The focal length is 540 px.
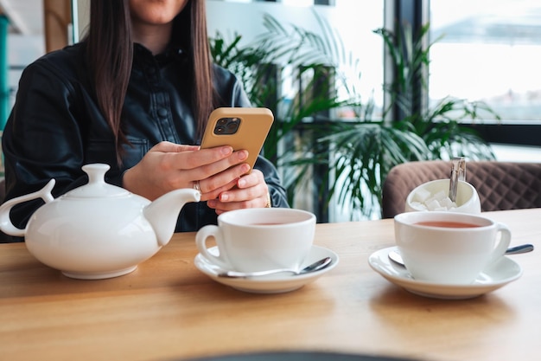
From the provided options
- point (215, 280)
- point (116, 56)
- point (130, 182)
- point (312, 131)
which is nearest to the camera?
point (215, 280)

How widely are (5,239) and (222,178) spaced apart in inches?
26.3

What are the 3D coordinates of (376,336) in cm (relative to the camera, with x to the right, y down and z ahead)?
(10, 15, 50)

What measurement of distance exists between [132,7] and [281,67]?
138cm

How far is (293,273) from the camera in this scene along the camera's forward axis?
25.3 inches

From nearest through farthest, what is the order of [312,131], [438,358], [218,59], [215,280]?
[438,358] < [215,280] < [218,59] < [312,131]

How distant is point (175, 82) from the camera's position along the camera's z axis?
1.45 m

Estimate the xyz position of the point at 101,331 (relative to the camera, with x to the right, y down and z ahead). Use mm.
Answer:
(-161, 144, 509)

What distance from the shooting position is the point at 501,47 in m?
2.38

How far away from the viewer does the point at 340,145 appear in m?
2.19

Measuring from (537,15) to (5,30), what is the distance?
5.68 m

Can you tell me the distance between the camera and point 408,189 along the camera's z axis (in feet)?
4.82

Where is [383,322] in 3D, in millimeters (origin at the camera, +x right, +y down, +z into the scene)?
(113, 142, 535)

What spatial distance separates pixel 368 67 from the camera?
9.95ft

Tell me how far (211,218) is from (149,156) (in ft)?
1.29

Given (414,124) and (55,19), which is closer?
(414,124)

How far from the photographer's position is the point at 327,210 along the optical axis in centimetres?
315

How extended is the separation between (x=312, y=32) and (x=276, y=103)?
534 millimetres

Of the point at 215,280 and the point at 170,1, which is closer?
the point at 215,280

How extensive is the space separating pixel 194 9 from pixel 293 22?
4.51 ft

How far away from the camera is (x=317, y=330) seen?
20.3 inches

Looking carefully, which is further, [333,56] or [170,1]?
[333,56]

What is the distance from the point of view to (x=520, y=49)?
228cm
